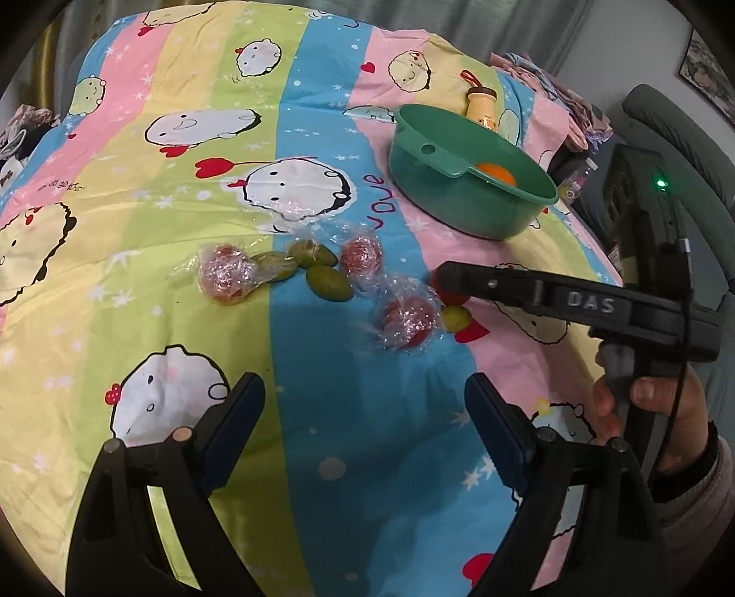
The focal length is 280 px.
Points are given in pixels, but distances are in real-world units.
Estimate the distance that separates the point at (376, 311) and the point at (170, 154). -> 0.279 m
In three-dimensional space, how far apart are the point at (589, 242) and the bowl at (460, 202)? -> 0.479 m
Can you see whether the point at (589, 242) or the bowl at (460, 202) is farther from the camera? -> the point at (589, 242)
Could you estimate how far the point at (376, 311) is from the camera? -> 0.169 m
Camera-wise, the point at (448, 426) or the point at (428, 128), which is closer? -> the point at (448, 426)
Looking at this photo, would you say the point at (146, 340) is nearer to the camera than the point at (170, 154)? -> yep
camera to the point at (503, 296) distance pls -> 0.135 m
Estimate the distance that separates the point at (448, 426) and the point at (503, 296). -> 0.076 m
